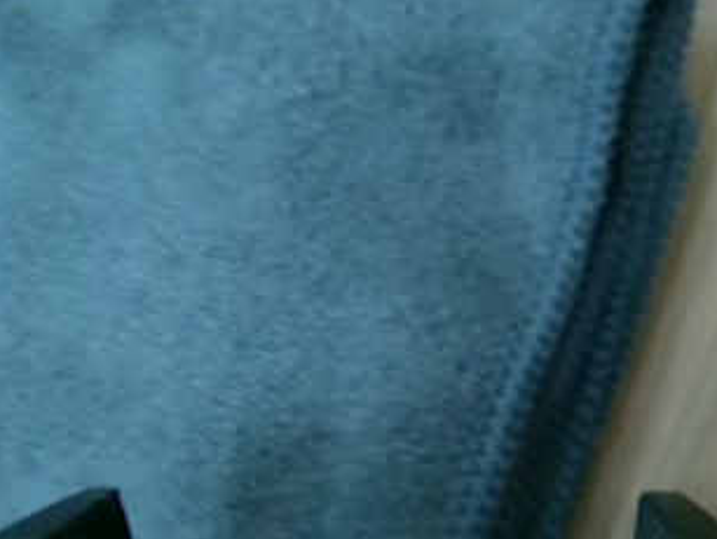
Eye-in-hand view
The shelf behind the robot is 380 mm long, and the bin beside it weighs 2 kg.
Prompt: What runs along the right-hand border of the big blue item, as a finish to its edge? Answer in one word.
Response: Stitching

Prompt: Which is the more distant of the towel at (151, 254) and the spot at pixel (230, 427)?
Response: towel at (151, 254)

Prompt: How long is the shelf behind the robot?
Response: 380 mm long

Prompt: Distance from camera to the spot at pixel (312, 486): does it exceed 6.5 centimetres? Write 1 for yes and 0 for no.
Response: 1

Prompt: Please report the distance between the lens and the spot at pixel (432, 249). Give it in centimeters. Just the number.
Response: 14

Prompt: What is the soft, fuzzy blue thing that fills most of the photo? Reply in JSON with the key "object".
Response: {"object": "cloth"}

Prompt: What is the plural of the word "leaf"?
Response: The plural of "leaf" is "leaves".

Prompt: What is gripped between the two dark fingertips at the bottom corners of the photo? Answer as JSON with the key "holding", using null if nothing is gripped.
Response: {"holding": null}

Prompt: depth of the spot at pixel (366, 432)
Give it in centimeters. Just the number.
Response: 14

